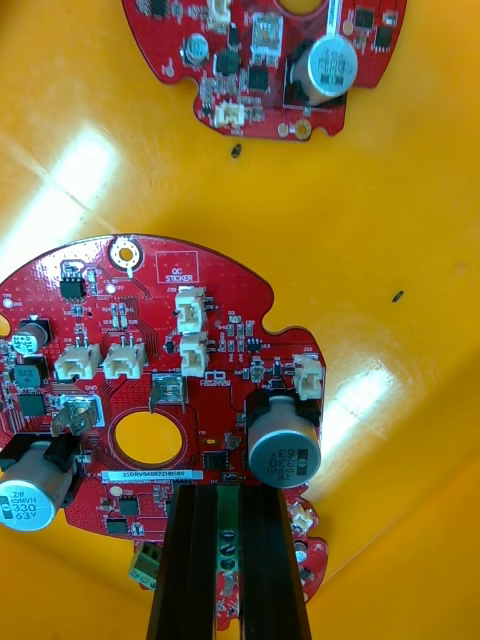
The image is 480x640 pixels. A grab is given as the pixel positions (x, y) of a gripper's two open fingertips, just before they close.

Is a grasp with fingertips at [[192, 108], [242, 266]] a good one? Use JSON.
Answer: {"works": false, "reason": "misses"}

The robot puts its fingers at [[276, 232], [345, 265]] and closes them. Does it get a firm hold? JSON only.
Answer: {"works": false, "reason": "misses"}

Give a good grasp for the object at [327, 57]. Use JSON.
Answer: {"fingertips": [[283, 16], [341, 133]]}

